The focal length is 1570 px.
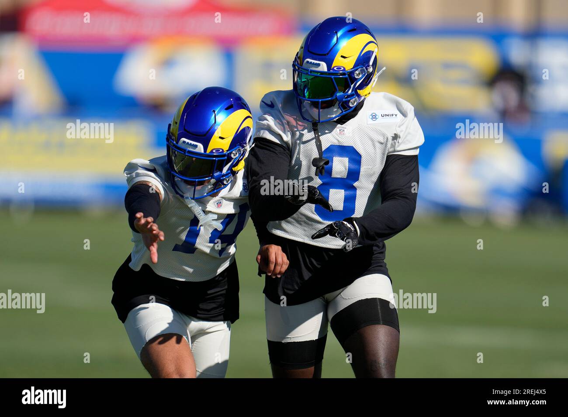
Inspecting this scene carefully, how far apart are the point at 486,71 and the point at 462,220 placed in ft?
12.2

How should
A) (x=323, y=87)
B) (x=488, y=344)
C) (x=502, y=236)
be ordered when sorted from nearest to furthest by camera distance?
(x=323, y=87)
(x=488, y=344)
(x=502, y=236)

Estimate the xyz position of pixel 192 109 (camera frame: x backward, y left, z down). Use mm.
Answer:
(-7969, 466, -502)

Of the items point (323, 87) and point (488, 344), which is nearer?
point (323, 87)

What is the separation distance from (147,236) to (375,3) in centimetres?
4796

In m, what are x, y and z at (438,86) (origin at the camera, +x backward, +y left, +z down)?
(-37.00, -3.65, -2.89)

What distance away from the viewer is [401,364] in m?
14.5

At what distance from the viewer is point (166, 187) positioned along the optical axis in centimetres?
805

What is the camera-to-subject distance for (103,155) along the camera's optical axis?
35187 mm

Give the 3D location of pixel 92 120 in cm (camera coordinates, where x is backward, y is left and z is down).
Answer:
(-3600, 438, -203)

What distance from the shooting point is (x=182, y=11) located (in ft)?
125

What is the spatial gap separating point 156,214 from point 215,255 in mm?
888

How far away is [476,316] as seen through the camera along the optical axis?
1883cm

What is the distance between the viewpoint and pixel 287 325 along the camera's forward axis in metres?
8.07

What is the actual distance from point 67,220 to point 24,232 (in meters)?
3.00

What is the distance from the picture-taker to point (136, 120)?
36062mm

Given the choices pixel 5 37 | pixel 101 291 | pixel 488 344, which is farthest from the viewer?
pixel 5 37

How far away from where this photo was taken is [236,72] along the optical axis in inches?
1458

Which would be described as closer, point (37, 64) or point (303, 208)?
point (303, 208)

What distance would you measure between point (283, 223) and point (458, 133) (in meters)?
27.9

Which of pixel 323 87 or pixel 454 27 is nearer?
pixel 323 87

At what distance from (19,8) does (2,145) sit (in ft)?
45.4

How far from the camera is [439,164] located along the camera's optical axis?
35.6 meters
